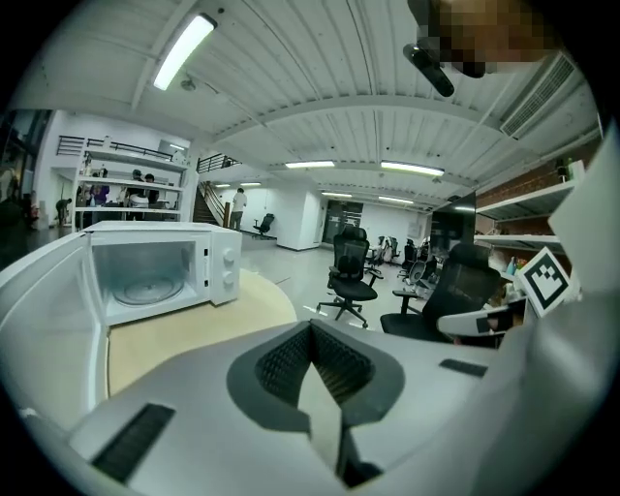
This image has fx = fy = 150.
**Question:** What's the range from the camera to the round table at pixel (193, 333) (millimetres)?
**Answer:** around 278 mm

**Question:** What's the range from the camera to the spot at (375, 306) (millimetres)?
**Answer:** around 2161 mm

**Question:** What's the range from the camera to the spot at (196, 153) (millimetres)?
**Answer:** around 2313 mm

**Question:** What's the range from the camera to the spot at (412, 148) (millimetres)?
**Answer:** around 2168 mm

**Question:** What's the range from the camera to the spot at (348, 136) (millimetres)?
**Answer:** around 2364 mm

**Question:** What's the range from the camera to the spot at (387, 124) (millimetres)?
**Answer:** around 1760 mm

